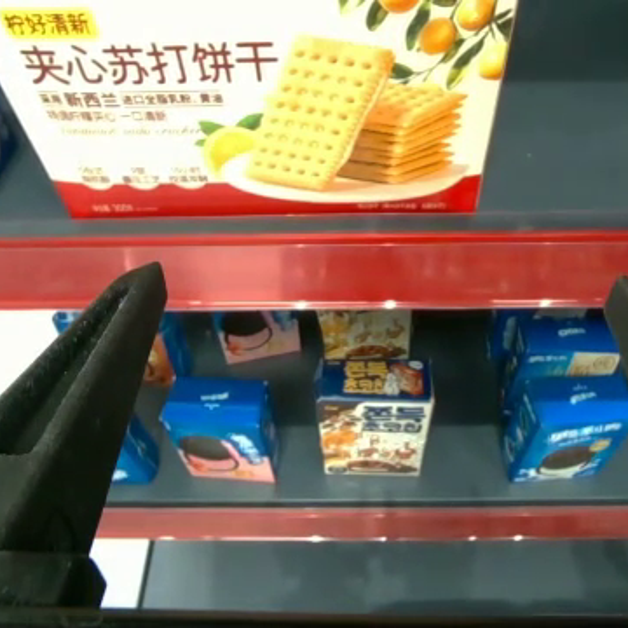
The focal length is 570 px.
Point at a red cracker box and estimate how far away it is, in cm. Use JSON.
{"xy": [206, 107], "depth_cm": 23.9}
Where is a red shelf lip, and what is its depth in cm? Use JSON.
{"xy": [498, 269], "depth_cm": 29.2}
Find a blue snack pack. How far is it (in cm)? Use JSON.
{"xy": [574, 417], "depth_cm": 53.3}
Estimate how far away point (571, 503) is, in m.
0.613
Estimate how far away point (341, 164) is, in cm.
26.2
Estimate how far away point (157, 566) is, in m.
0.935
